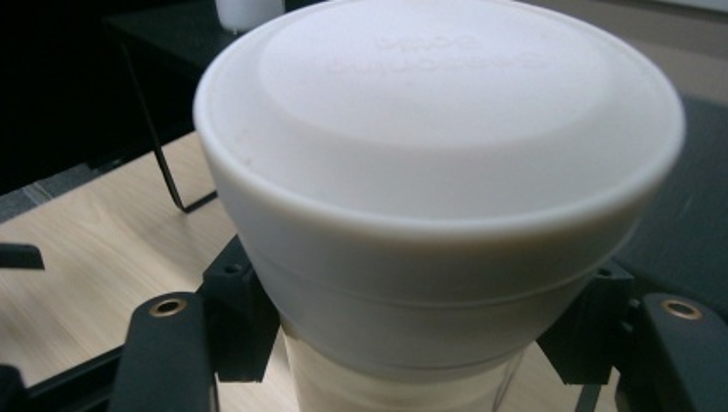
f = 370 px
Going straight from the surface at 282,98 to the surface at 91,356 covers 16 inches.
The scene depth at the surface at 527,380 is 14 inches.
Comparing the surface at 600,71 with the surface at 91,356, the object at greater depth is the surface at 91,356.
The z-distance from the camera to the surface at 225,227 is 19 inches.
The depth of the surface at 67,323 is 15 inches.
Looking through the camera, the surface at 282,98 is about 2 inches away.
